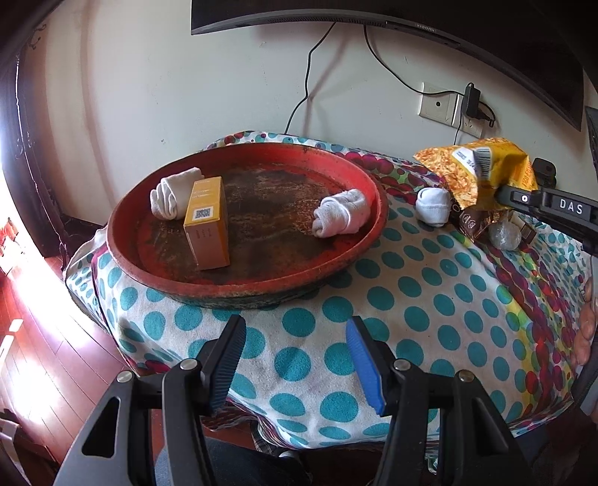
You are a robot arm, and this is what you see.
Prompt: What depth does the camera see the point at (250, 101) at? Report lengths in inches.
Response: The point at (250, 101) sits about 18.5 inches away.

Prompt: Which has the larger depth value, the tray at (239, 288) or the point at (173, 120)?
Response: Probably the point at (173, 120).

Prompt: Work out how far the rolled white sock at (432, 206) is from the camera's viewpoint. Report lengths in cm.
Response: Close to 23.7 centimetres.

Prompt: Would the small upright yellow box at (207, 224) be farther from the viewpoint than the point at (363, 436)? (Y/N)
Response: Y

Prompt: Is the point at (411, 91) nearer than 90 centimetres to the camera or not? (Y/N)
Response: Y

